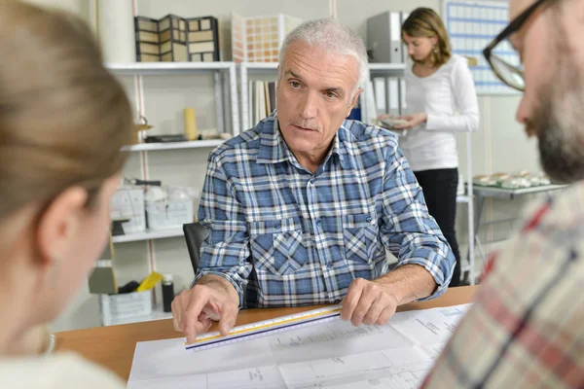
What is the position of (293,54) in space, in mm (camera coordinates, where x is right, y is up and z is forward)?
(4, 362, 1371)

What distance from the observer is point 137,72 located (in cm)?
286

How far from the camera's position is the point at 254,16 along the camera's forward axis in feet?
10.3

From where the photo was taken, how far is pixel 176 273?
3.09 meters

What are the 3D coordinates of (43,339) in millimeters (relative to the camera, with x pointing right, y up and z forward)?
(-254, -149, 542)

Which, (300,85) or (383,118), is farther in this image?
(383,118)

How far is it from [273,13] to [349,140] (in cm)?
202

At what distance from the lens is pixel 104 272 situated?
8.38ft

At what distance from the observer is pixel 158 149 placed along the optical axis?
286cm

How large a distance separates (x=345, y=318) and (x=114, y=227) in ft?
6.13

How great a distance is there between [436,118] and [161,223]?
1495 mm

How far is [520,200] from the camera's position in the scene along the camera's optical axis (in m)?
4.00

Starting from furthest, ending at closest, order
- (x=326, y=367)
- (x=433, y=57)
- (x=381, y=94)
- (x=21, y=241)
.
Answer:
1. (x=381, y=94)
2. (x=433, y=57)
3. (x=326, y=367)
4. (x=21, y=241)

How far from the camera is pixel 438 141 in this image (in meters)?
2.68

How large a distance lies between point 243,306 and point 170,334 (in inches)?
13.5

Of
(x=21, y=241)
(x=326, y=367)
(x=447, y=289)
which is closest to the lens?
(x=21, y=241)

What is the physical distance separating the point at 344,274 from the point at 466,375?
95cm

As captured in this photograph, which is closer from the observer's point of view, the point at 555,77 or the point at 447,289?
the point at 555,77

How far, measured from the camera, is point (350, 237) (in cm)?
137

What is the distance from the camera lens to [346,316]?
103cm

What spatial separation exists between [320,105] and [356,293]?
21.6 inches

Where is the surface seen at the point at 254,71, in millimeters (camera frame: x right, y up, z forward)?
(-218, 716, 3078)

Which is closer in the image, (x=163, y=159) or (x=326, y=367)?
(x=326, y=367)
